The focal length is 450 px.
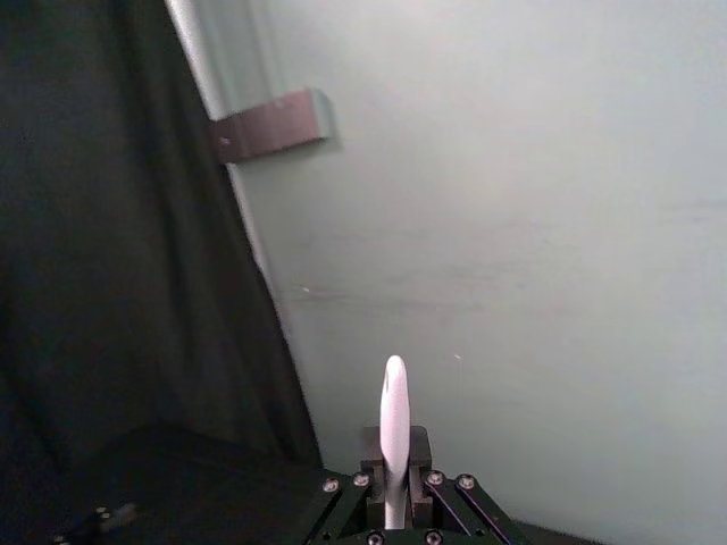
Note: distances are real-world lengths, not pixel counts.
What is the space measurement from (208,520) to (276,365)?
420 millimetres

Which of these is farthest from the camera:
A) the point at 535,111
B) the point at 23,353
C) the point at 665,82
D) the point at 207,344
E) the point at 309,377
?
the point at 309,377

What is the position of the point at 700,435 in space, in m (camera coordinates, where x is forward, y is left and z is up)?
(0.660, -0.503, -0.242)

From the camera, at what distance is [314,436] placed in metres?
1.110

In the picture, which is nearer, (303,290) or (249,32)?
(249,32)

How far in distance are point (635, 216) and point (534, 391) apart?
13.23 inches

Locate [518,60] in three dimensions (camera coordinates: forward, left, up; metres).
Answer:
(0.614, -0.216, 0.294)

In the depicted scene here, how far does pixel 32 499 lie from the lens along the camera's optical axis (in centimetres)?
76.1

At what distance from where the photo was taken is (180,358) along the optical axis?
94.4 cm

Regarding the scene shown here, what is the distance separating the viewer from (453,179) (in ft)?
2.362

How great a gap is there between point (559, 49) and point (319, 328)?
0.681 m

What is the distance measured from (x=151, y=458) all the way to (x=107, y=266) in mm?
363

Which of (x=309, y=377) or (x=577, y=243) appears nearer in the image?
(x=577, y=243)

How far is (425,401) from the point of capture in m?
0.905

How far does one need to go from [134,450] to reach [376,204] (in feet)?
2.128

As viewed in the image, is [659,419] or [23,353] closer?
[659,419]

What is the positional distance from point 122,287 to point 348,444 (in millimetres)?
613

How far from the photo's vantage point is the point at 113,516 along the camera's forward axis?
1.575ft

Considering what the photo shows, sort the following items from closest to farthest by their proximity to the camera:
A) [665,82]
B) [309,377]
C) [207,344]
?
[665,82] < [207,344] < [309,377]

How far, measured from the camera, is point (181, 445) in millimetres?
824

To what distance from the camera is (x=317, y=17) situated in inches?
29.07

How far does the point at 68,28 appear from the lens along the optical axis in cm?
76.0

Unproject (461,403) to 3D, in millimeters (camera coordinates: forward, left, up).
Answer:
(860, -191, -252)
